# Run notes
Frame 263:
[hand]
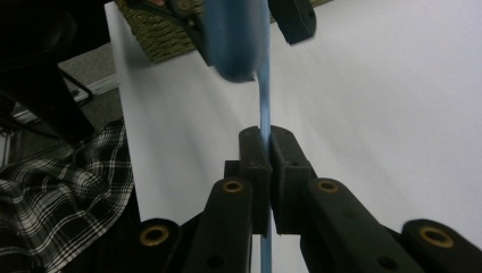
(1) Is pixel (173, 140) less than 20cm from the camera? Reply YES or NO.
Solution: NO
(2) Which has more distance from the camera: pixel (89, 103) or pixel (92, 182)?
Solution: pixel (89, 103)
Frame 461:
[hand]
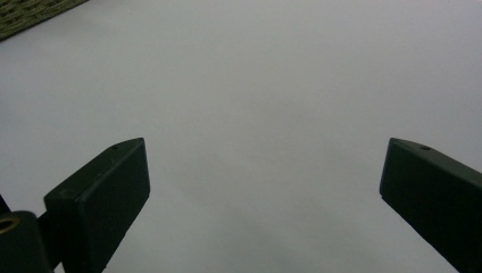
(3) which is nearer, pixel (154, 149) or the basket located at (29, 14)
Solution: pixel (154, 149)
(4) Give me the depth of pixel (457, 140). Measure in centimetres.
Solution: 21
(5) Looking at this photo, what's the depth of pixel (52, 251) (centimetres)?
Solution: 6
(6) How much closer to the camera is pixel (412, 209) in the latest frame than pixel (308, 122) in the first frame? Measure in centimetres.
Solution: 20
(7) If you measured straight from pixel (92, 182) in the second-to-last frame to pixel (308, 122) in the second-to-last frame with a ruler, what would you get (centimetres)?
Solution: 30
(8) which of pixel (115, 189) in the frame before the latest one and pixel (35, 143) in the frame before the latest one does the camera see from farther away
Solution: pixel (35, 143) in the frame before the latest one
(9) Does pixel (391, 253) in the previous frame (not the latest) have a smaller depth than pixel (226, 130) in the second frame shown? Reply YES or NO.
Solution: YES
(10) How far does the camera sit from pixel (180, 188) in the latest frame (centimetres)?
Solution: 20
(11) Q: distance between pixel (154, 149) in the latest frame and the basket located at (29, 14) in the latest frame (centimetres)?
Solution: 30
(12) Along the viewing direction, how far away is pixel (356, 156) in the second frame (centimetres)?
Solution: 20
